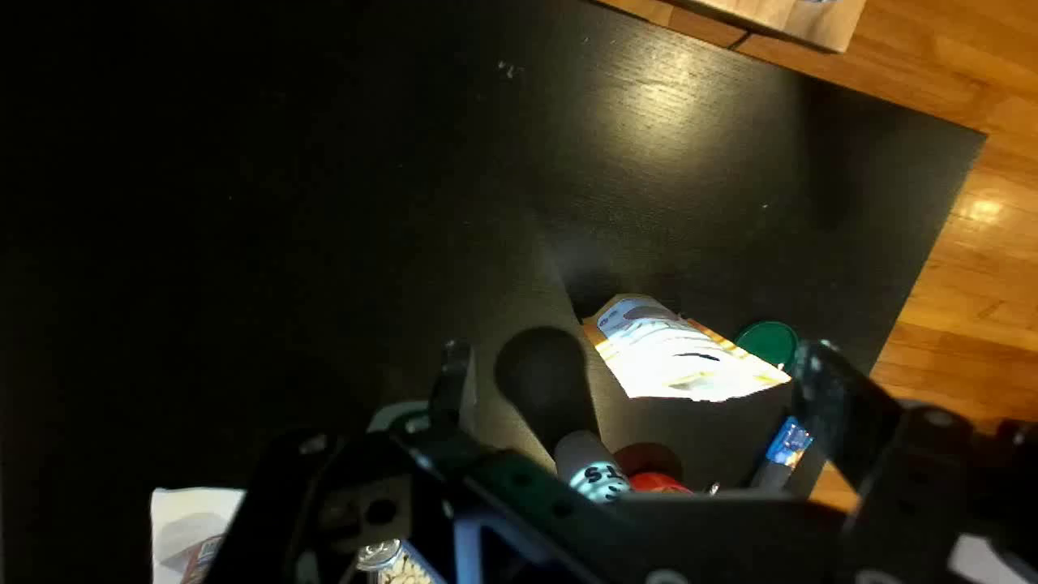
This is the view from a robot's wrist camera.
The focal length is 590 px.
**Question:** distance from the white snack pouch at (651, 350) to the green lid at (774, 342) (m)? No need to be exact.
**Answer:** 0.24 m

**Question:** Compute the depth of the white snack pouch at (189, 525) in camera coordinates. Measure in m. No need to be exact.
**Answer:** 0.65 m

